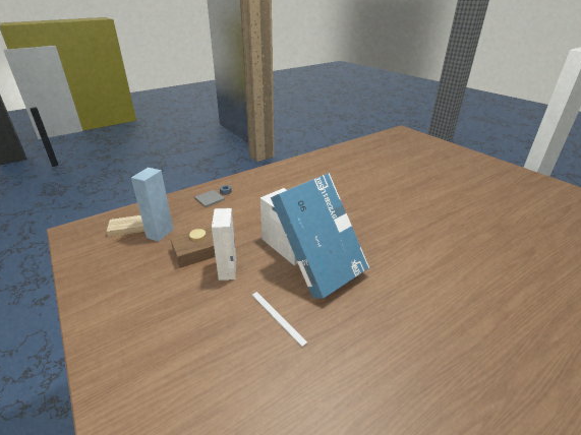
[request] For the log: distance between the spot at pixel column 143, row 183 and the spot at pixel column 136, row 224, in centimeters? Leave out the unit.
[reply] 13.9
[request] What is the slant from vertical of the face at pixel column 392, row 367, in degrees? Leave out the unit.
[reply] 90
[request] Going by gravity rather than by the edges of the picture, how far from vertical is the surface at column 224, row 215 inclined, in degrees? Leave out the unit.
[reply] 89
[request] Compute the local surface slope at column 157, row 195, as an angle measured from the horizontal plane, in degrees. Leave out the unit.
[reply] 90
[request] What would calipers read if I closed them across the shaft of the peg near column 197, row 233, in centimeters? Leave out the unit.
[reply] 3.1
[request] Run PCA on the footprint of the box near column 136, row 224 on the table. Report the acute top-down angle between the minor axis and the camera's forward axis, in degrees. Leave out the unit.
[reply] 16
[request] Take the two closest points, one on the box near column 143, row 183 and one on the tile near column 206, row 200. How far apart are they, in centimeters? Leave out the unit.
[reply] 10.0
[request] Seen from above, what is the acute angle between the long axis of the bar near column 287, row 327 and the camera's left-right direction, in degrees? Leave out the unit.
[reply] 50
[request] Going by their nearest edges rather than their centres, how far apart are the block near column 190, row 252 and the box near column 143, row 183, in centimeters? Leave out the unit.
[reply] 4.1
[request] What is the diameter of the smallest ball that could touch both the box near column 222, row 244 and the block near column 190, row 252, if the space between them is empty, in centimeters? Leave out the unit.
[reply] 1.4
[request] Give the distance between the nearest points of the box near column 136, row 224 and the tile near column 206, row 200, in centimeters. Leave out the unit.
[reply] 12.6
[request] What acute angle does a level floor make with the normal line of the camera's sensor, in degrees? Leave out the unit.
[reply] 34
